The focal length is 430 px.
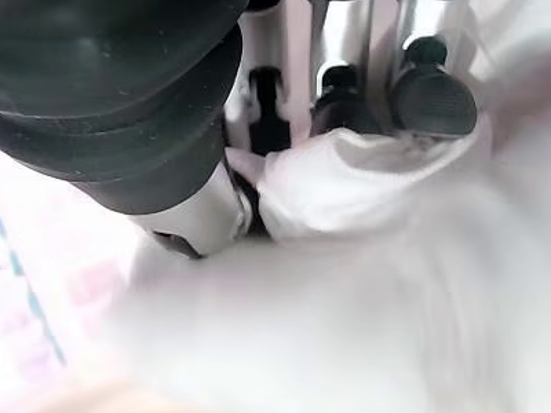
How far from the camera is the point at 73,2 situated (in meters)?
0.049

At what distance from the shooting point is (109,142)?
64mm

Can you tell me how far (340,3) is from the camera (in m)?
0.113

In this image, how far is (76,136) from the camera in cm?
6.4

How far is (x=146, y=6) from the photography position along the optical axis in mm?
55

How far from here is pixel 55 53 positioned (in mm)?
53

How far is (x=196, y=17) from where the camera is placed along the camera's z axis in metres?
0.060

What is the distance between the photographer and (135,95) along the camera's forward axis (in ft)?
0.196

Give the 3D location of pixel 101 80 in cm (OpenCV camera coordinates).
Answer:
(-2.3, -1.6, 5.6)

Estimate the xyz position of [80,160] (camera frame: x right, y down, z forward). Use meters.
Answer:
(-0.029, -0.007, 0.064)

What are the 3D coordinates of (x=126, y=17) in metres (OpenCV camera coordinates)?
(-0.018, -0.023, 0.054)

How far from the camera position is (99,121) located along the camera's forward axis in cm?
6.4
